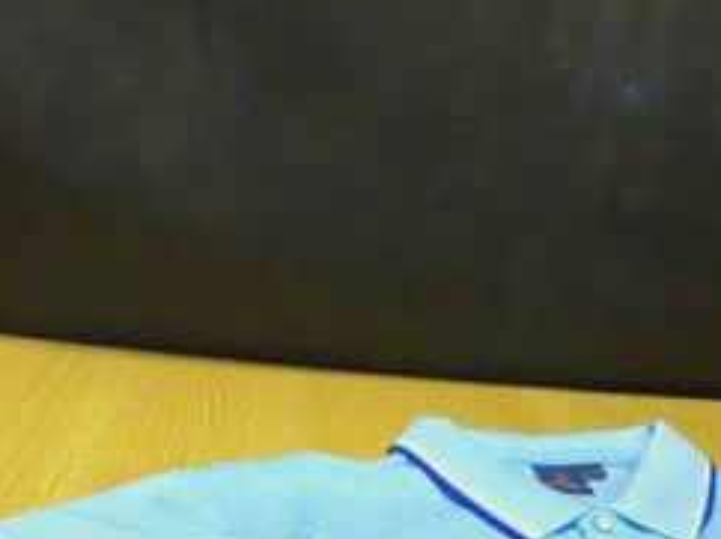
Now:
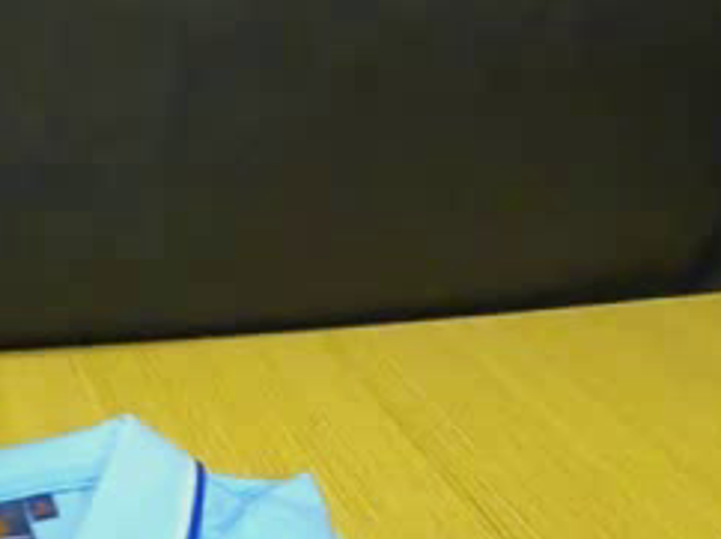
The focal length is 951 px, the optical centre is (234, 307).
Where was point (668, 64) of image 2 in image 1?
out of view
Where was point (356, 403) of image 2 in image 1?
out of view
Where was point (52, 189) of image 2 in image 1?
[601, 251]
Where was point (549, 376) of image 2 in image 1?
out of view
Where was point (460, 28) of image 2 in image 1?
out of view
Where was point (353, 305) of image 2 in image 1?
out of view
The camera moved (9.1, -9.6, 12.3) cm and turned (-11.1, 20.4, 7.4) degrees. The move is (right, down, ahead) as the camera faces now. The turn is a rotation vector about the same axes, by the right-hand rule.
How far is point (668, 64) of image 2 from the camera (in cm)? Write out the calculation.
In image 1: out of view, so can't triangulate
Estimated depth ≈ 50.7 cm
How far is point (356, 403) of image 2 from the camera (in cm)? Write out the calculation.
In image 1: out of view, so can't triangulate
Estimated depth ≈ 46.2 cm
